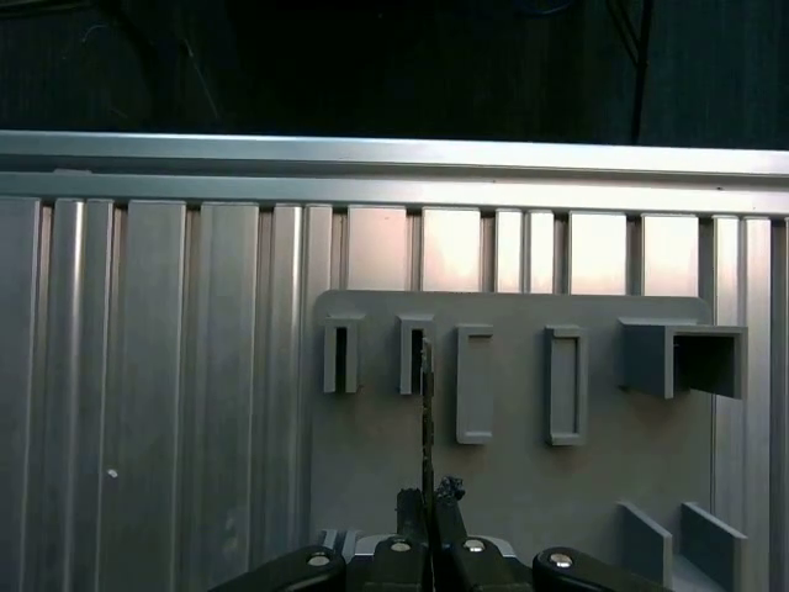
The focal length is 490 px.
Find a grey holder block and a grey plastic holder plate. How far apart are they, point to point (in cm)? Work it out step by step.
Grey holder block: pixel (565, 339), depth ≈ 24.4 cm
Grey plastic holder plate: pixel (639, 450), depth ≈ 25.2 cm
Gap across the image ≈ 7.2 cm
Depth gap = 25.2 - 24.4 = 0.8 cm
Straight-line distance = sqrt(gap across the image^2 + depth gap^2) = sqrt(7.2^2 + 0.8^2) = 7.2 cm
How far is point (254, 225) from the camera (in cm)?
26.2
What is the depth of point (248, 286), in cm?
26.0
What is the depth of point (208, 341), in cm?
25.9
